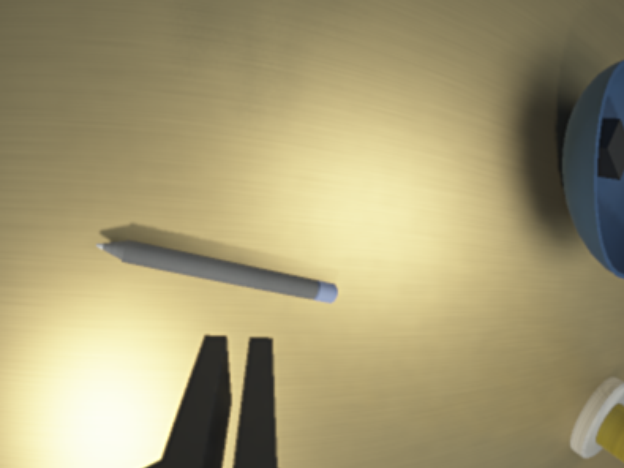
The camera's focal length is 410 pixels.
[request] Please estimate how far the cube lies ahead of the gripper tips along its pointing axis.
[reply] about 13.4 cm
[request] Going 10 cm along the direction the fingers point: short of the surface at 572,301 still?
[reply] yes
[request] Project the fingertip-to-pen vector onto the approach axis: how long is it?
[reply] about 6.9 cm
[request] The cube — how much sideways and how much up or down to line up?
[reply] right by 21.4 cm, up by 4.2 cm
